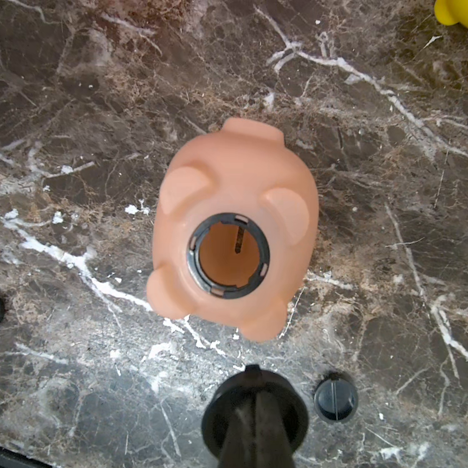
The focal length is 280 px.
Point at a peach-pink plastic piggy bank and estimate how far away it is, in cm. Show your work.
Pixel: (236, 224)
Edge pixels: (209, 320), (262, 123)
Size in pixels = √((262 - 209)² + (320 - 123)²) = 204 px
Actual size ≈ 10.8 cm
Distance = focal length · actual size / size in pixels = 280 · 10.8 / 204 = 14.8 cm
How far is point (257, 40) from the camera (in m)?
0.244
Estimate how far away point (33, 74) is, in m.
0.241
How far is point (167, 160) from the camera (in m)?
0.242
